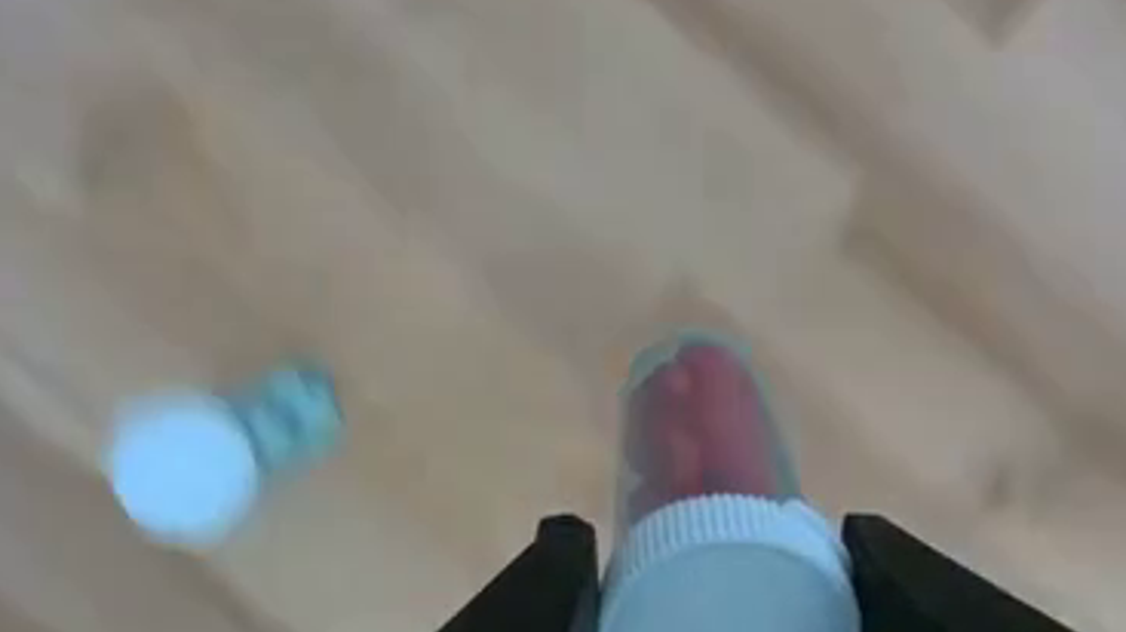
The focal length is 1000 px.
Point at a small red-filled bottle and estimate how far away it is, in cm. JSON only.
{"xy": [731, 605], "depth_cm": 9.7}
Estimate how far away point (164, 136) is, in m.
0.244
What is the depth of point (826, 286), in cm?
23.9
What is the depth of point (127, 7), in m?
0.239
